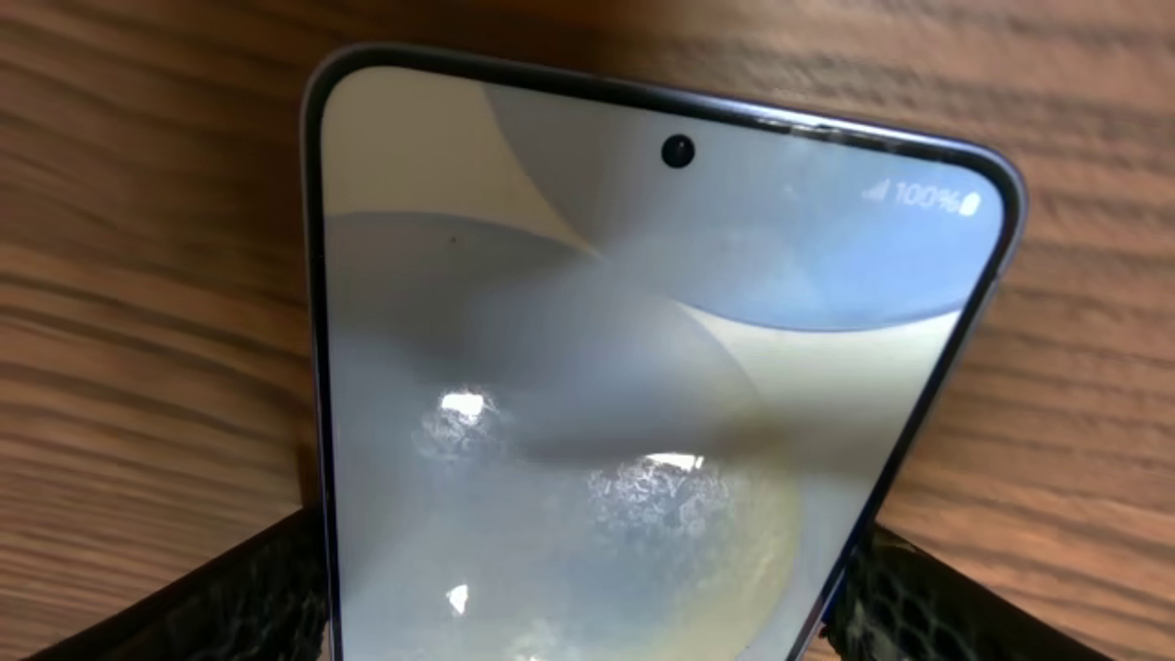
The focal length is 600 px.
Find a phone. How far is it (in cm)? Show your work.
Pixel: (650, 281)
Edge pixels: (314, 353), (957, 353)
Size in pixels = 957 - 314 = 643 px
Physical size ~ 8.1 cm
Distance = focal length * physical size / size in pixels = 600 * 8.1 / 643 = 7.6 cm
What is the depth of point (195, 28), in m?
0.064
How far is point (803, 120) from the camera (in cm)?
6.4
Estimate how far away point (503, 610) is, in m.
0.091
